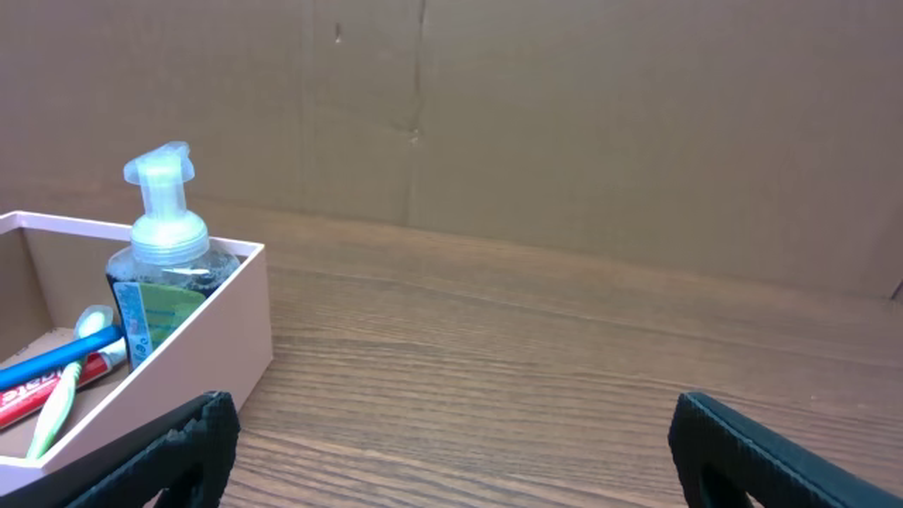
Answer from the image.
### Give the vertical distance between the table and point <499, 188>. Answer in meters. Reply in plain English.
It's 0.073m up.

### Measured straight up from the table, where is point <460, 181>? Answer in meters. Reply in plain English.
Its height is 0.075m.

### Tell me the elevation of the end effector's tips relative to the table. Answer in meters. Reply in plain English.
I'd estimate 0.185m.

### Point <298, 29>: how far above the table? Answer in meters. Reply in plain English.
Its height is 0.233m.

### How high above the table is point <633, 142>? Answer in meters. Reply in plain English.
It's 0.155m up.

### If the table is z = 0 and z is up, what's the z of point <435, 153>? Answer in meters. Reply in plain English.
It's 0.108m up.

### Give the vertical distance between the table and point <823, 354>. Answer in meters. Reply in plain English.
Its height is 0.000m.

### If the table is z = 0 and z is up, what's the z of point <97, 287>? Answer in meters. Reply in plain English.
Its height is 0.044m.

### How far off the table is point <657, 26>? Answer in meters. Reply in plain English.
Its height is 0.283m.

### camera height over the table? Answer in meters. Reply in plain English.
The camera is at 0.258m.

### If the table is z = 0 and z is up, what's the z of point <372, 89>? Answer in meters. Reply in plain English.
Its height is 0.176m.

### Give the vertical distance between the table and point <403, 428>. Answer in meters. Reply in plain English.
Its height is 0.000m.

